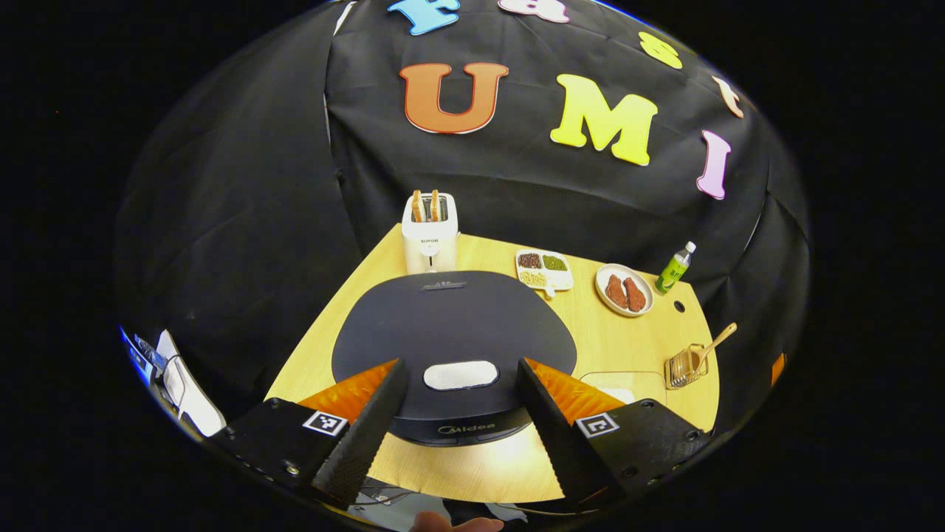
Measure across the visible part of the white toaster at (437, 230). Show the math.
True size ≈ 11.0 cm
Edges: (402, 233), (458, 229)
Size in the image = √((458 - 402)² + (233 - 229)²) = 56 px
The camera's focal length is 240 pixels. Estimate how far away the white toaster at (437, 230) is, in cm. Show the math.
Depth = focal length × true size / size in the image = 240 × 11.0 / 56 = 47.1 cm
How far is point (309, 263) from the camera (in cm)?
68.2
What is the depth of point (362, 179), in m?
0.70
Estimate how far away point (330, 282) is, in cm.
79.6
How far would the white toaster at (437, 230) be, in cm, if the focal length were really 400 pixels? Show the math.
Depth = focal length × true size / size in the image = 400 × 11.0 / 56 = 78.6 cm
